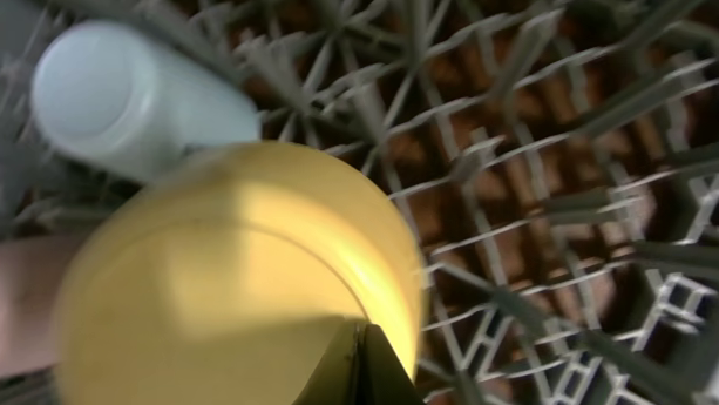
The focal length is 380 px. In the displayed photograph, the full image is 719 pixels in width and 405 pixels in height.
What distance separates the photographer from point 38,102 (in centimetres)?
15.5

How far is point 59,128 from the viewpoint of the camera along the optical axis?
0.153 m

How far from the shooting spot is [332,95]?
23.3 cm

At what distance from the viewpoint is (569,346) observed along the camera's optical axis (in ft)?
0.683

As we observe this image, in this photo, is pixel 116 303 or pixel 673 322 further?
pixel 673 322

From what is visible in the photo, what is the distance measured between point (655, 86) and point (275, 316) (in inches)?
7.42

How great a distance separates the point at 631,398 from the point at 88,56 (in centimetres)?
30.7

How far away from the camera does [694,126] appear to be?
0.213 m

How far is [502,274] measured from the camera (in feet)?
0.708

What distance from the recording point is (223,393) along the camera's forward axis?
98 mm

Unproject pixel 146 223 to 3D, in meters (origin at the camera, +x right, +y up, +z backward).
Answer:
(-0.053, -0.005, -0.095)

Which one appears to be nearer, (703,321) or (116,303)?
(116,303)

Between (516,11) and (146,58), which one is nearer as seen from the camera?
(146,58)

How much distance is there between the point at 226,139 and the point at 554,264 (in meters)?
0.198

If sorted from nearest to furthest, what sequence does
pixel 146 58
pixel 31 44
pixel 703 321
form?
1. pixel 146 58
2. pixel 703 321
3. pixel 31 44

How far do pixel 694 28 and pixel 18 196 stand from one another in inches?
16.81

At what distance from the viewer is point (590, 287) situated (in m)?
0.208

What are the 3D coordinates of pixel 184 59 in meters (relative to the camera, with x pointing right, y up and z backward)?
(-0.082, 0.067, -0.177)

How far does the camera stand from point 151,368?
9.8cm

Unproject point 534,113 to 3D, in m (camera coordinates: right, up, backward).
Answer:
(0.106, 0.054, -0.231)

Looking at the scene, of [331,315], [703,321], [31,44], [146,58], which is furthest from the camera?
[31,44]

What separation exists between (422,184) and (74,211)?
0.178m

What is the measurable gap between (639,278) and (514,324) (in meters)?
0.078
